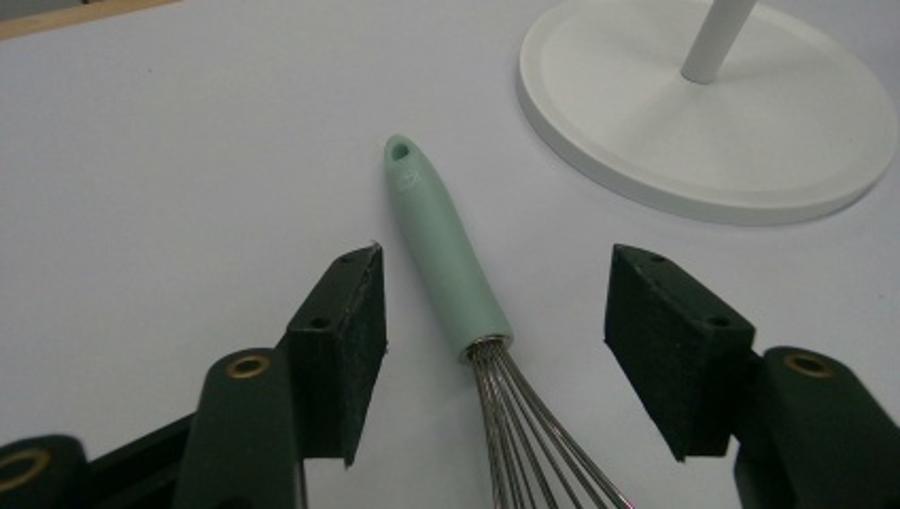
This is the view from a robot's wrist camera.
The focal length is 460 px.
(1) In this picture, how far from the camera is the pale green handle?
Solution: 15.8 centimetres.
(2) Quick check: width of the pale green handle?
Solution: 2.2 centimetres.
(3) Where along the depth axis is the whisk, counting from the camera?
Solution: 15.6 centimetres.
